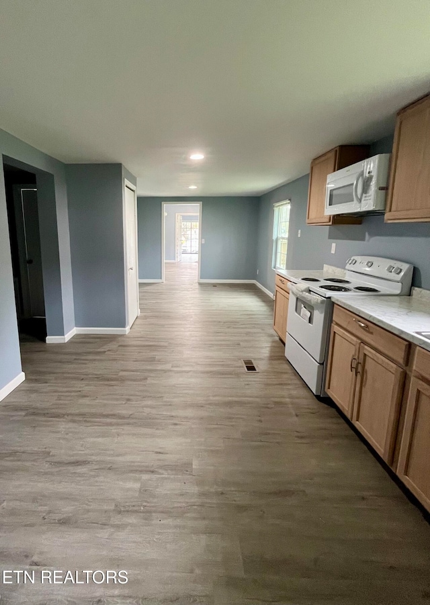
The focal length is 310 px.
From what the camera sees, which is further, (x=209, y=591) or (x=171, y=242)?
(x=171, y=242)

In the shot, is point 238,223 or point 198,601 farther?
point 238,223

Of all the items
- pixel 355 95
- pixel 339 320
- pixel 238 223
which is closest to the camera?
pixel 355 95

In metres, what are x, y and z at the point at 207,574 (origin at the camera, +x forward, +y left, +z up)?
(1.32, 0.03, -1.17)

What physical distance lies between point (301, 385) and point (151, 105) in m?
2.67

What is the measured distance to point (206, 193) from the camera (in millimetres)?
7367

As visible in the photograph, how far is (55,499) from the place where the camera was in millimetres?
1670

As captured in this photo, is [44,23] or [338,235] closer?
[44,23]

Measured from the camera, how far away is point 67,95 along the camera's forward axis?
6.40 ft

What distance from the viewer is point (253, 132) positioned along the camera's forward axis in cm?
264

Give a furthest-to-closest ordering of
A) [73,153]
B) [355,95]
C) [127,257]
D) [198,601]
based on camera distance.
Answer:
[127,257], [73,153], [355,95], [198,601]

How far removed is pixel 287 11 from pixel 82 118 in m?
1.74

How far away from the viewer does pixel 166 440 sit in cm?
217

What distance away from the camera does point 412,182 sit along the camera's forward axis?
2051 millimetres

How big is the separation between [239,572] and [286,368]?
2.20 meters

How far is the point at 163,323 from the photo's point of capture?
4.94m

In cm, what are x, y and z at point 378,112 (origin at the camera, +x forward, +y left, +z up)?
(222, -118, 137)

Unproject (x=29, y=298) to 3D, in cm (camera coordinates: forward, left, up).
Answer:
(486, 293, 6)

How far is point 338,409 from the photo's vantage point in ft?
8.56

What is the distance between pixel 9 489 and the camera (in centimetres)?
173

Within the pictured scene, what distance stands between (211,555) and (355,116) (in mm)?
2887

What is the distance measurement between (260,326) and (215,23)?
396cm

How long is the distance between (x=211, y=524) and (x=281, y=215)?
19.4 feet
